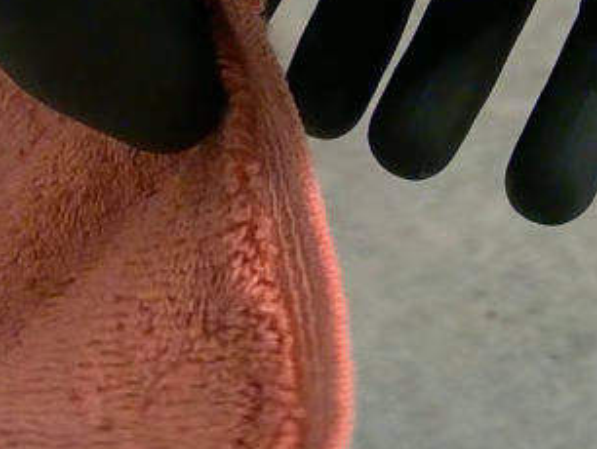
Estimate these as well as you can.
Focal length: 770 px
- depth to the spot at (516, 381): 30 in.
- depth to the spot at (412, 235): 29 in.
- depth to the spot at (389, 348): 31 in.
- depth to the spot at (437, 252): 29 in.
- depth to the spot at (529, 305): 29 in.
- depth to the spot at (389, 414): 32 in.
